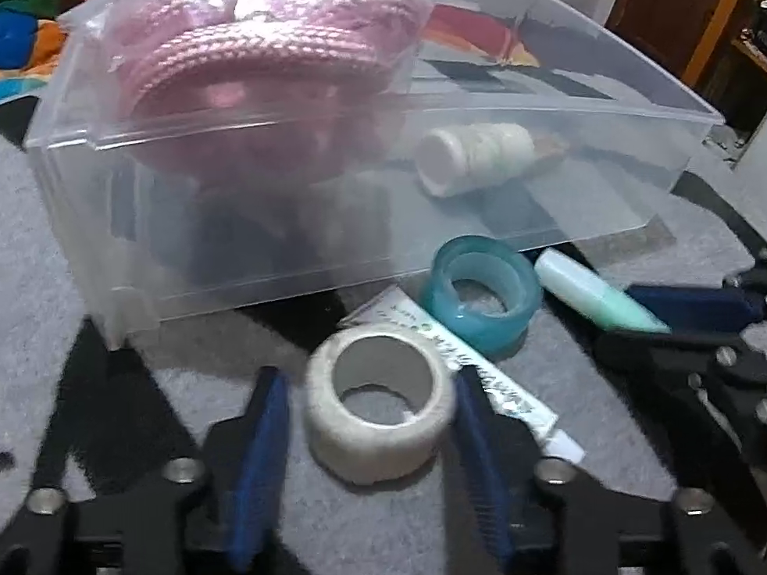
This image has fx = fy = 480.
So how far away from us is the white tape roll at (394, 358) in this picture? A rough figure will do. 13 cm or so.
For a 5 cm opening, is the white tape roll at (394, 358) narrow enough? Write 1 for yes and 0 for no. 1
